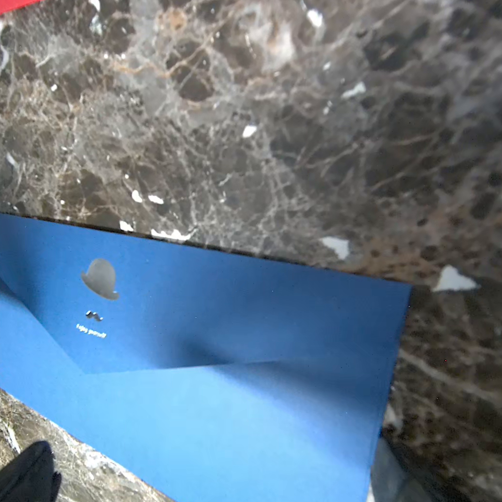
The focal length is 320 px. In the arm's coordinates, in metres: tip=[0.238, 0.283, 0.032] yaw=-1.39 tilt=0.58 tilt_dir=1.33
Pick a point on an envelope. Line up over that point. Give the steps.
Envelope: at (205, 372)
Where the gripper would land: (249, 407)
Gap right in the picture ≈ -0.018 m
Gap up in the picture ≈ 0.007 m
Picture right, in the arm's axes = (cos(yaw), sin(yaw)) = (cos(-1.39), sin(-1.39)) = (0.180, -0.984)
Picture up, in the arm's axes = (-sin(yaw), cos(yaw)) = (0.984, 0.180)
Move = gap right × picture right + gap up × picture up = -0.018 × (0.180, -0.984) + 0.007 × (0.984, 0.180) = (0.004, 0.019) m
Goal = tip + move = (0.238, 0.283) + (0.004, 0.019) = (0.242, 0.302) m
Length of the move = √(0.004² + 0.019²) = 0.019 m
Lined up to begin with (within 0.02 m)? 0.019 < 0.02, so yes
